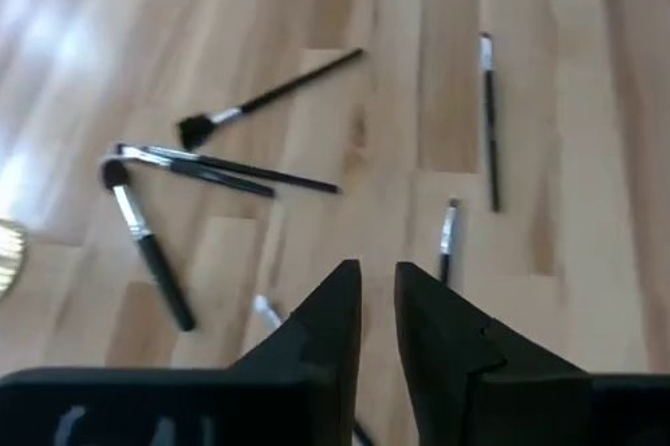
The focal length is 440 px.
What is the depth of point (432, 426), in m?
0.08
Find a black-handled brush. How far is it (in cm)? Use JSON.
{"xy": [200, 125], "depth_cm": 32.1}
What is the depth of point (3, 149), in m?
0.34
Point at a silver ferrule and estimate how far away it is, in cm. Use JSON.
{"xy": [134, 218], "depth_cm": 29.0}
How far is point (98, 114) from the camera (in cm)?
34.2
